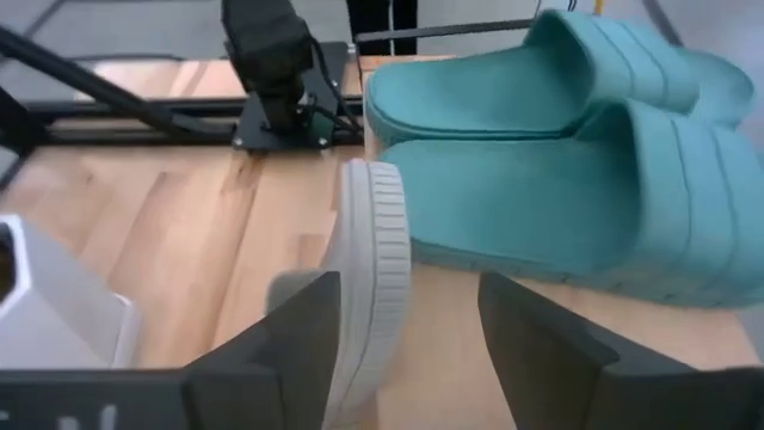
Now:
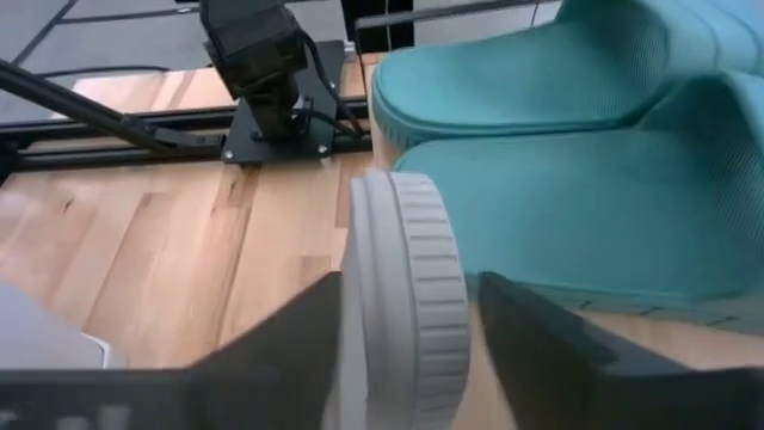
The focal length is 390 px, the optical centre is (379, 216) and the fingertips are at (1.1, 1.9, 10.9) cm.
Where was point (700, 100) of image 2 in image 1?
[615, 122]
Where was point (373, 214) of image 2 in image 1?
[352, 196]
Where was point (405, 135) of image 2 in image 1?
[390, 134]
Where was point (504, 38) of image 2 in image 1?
[479, 58]
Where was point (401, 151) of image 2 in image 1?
[385, 147]
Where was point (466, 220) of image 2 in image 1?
[430, 204]
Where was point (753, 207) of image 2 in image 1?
[639, 203]
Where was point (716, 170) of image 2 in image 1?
[627, 173]
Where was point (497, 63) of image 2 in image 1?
[471, 79]
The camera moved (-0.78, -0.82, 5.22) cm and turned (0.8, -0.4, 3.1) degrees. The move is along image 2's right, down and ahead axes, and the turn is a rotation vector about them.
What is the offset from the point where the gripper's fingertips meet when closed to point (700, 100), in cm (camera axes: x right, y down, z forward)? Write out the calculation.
In image 1: (615, 122)
Lens distortion: small
Corrected for the turn = (615, 122) rotated by (-0.8, 0.4, -3.1) degrees = (613, 115)
Parallax in x = 613 - 700 = -87 px
Pixels from centre = 613 - 379 = 234 px
Depth = (focal length × move right - pixels from centre × move ahead) / parallax = (390 × (-0.78) - 234 × 5.22) / (-87) = (-304.2 - 1221.48) / (-87) = -1525.68 / (-87) = 17.5 cm
Right of the camera ≈ 14.6 cm
Down from the camera ≈ -5.3 cm
From the fingertips = (right, down, depth) - fingertips = (14.6, -5.3, 17.5) - (1.1, 1.9, 10.9) = (13.5, -7.2, 6.6) cm
Would closing now pinch that exact spot? no
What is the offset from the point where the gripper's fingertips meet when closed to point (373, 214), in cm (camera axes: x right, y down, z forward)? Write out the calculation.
In image 1: (352, 196)
Lens distortion: small
Corrected for the turn = (352, 196) rotated by (-0.8, 0.4, -3.1) degrees = (354, 203)
Parallax in x = 354 - 373 = -19 px
Pixels from centre = 354 - 379 = -25 px
Depth = (focal length × move right - pixels from centre × move ahead) / parallax = (390 × (-0.78) - (-25) × 5.22) / (-19) = (-304.2 - (-130.5)) / (-19) = -173.7 / (-19) = 9.1 cm
Right of the camera = (x - centre x) × depth / focal length = (373 - 379) × 9.1 / 390 = -0.1 cm
Down from the camera = (y - centre y) × depth / focal length = (214 - 216) × 9.1 / 390 = 0.0 cm
From the fingertips = (right, down, depth) - fingertips = (-0.1, 0.0, 9.1) - (1.1, 1.9, 10.9) = (-1.2, -1.9, -1.8) cm
Would closing now pinch that exact spot? no
